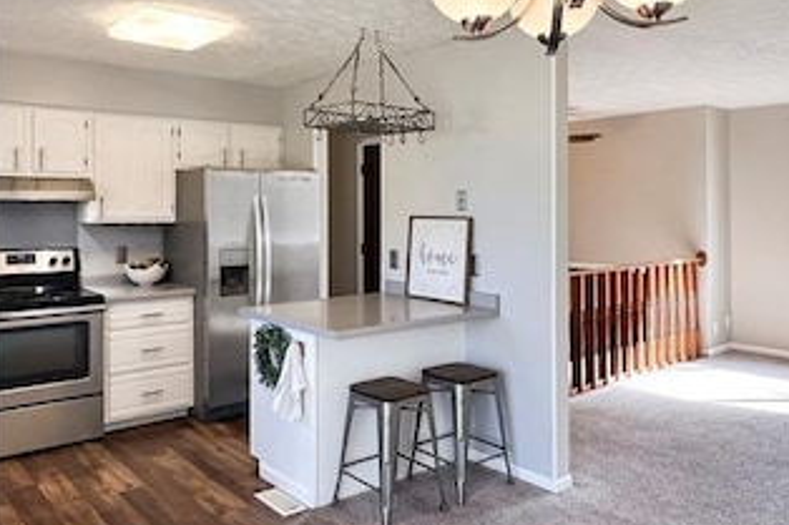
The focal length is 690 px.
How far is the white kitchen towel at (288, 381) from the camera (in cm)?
340.0
